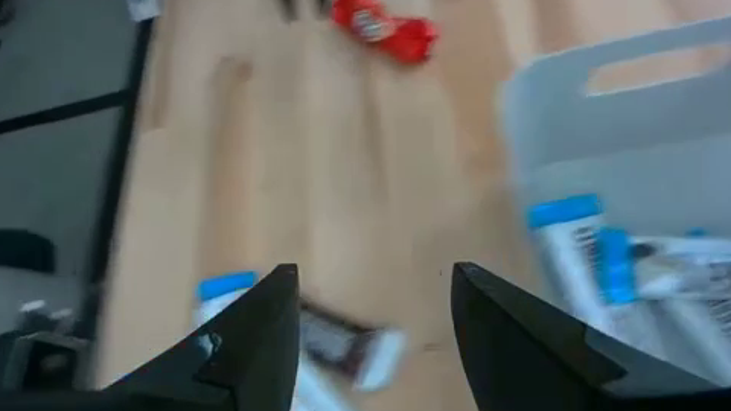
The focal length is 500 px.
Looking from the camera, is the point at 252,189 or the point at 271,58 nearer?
the point at 252,189

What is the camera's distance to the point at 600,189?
254mm

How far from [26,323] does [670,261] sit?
0.324m

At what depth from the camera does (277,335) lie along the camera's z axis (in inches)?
3.03

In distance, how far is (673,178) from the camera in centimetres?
24.8

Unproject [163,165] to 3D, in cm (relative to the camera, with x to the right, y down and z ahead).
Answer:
(-14.3, -2.8, 34.2)

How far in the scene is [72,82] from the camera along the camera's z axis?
5.696 ft

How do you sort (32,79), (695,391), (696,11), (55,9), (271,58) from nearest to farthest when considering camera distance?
(695,391), (696,11), (271,58), (32,79), (55,9)

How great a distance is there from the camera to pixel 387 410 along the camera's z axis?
0.236 m

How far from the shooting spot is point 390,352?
0.803 feet

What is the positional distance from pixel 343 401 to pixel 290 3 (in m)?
0.215

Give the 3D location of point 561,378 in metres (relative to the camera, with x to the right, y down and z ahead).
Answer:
(0.026, 0.023, 0.068)

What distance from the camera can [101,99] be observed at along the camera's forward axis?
1.651m

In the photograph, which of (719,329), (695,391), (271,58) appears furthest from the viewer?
(271,58)

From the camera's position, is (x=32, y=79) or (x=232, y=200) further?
(x=32, y=79)

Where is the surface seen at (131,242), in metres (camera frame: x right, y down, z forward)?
(-0.155, 0.025, 0.319)

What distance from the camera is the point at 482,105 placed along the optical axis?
29.8 centimetres

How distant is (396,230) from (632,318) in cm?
11.9

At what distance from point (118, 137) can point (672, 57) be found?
0.370 m

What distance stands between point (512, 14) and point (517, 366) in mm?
293

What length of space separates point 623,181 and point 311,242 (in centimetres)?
16.7

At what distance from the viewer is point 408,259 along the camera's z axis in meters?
0.267

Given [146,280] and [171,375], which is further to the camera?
[146,280]
